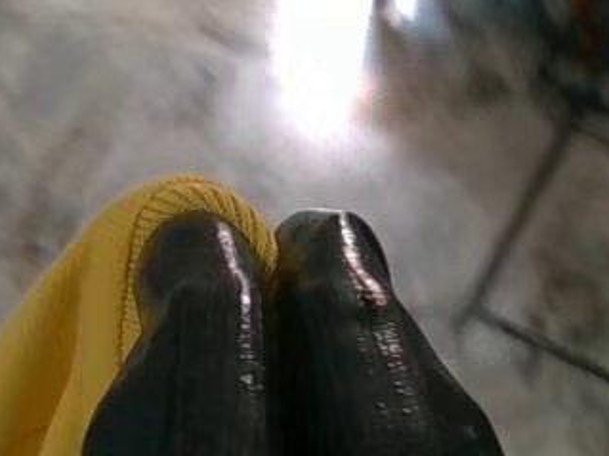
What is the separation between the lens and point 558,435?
1.096 m

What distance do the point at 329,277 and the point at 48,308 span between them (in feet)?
0.153

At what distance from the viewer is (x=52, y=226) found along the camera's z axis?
43.98 inches

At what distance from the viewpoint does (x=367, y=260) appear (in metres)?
0.085

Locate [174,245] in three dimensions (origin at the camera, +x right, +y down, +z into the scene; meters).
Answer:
(-0.014, 0.002, 0.084)

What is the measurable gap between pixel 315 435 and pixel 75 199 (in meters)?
1.161

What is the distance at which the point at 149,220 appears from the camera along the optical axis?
9.5 cm

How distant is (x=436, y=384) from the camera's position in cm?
6.8

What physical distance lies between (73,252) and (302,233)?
0.112ft

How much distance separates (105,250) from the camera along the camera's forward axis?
0.097 m

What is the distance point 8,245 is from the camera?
1.068m

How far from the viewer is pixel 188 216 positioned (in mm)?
89

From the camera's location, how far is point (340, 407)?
0.064m

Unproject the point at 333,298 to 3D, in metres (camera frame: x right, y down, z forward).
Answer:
(0.003, 0.007, 0.076)

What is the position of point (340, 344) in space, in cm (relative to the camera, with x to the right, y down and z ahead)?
(0.3, 1.0, 7.0)
